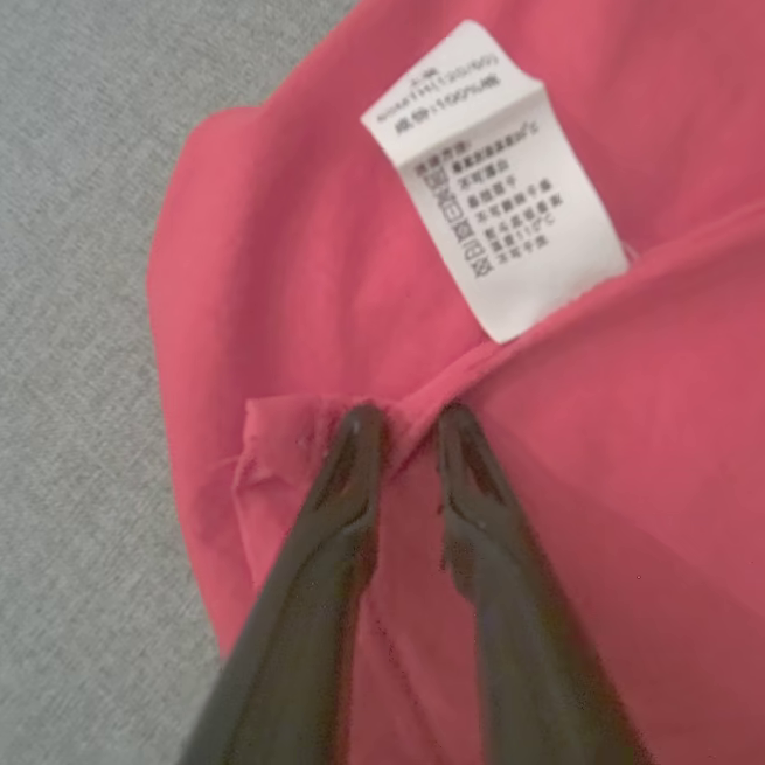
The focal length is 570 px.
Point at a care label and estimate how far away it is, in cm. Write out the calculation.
Pixel: (495, 189)
Edges: (421, 219), (565, 137)
Size in pixels = sqrt((565 - 421)^2 + (219 - 137)^2) = 166 px
True size ≈ 2.7 cm
Depth = focal length * true size / size in pixels = 570 * 2.7 / 166 = 9.3 cm
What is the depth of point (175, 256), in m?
0.105
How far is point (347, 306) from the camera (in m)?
0.105
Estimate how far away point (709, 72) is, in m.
0.106
